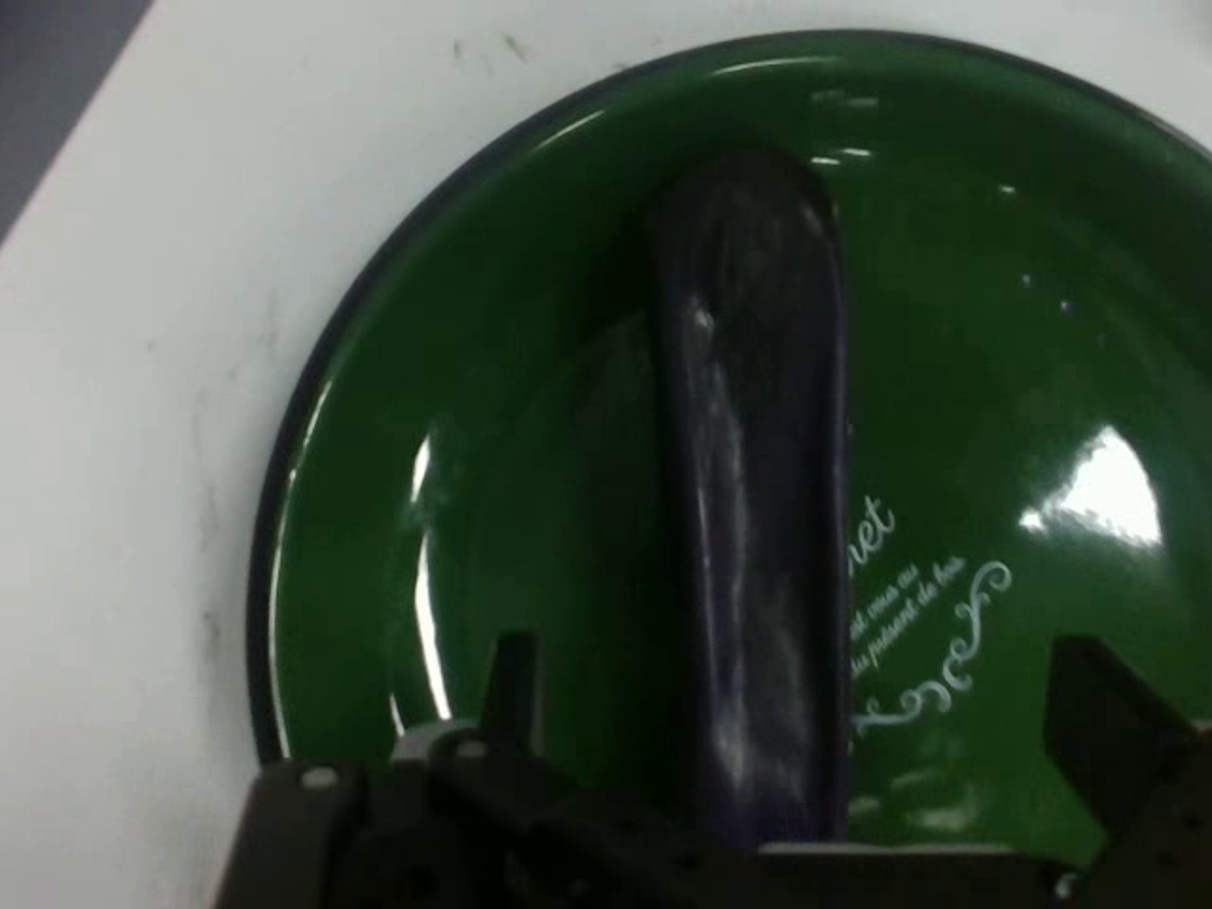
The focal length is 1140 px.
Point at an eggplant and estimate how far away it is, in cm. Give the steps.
Location: (756, 493)
Opposite edges: (677, 502), (843, 488)
Size in the image = √((843 - 677)² + (502 - 488)²) = 167 px
True size ≈ 3.1 cm
Depth = focal length · true size / size in the image = 1140 · 3.1 / 167 = 21.2 cm
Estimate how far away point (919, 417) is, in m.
0.246
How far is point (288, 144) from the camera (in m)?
0.267
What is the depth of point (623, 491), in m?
0.245
